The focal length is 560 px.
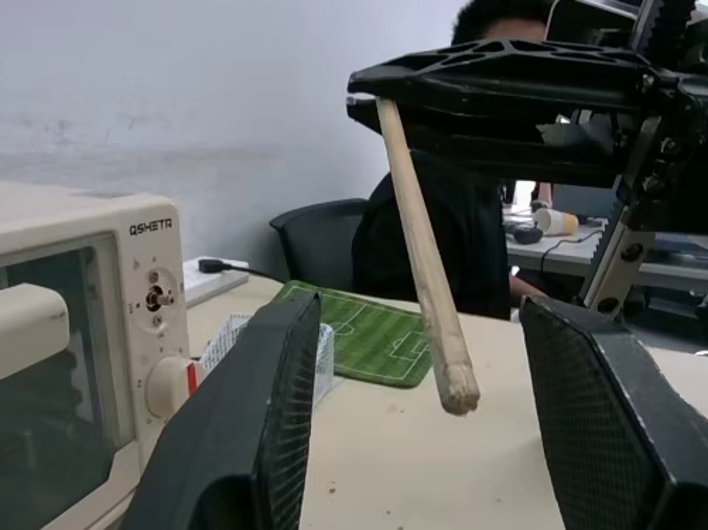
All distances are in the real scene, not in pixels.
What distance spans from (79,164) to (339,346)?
1.376 feet

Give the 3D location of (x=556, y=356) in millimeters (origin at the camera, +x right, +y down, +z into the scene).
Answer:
(31, 14, 84)

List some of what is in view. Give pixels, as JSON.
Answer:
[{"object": "cluttered desk", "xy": [567, 238]}, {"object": "black office chair", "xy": [314, 238]}, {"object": "seated person", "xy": [462, 205]}]

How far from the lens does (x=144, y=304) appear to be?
33.2 cm

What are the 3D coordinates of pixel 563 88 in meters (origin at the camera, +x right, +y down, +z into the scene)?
(0.052, -0.044, 0.136)

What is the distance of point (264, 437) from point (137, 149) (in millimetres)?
825

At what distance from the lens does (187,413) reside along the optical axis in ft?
0.215

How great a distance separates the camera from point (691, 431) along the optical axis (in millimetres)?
60

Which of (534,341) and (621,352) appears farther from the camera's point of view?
(534,341)

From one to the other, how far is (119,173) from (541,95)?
0.752 metres

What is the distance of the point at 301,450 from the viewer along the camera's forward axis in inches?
3.00

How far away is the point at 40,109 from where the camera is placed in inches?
26.34

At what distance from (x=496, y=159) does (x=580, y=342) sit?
81 mm

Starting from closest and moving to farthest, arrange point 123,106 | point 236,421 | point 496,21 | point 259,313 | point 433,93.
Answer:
1. point 236,421
2. point 259,313
3. point 433,93
4. point 123,106
5. point 496,21

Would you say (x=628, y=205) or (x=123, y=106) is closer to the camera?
(x=628, y=205)

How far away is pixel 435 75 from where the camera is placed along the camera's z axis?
0.134 meters

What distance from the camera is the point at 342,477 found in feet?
1.289

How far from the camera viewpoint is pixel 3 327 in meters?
0.218
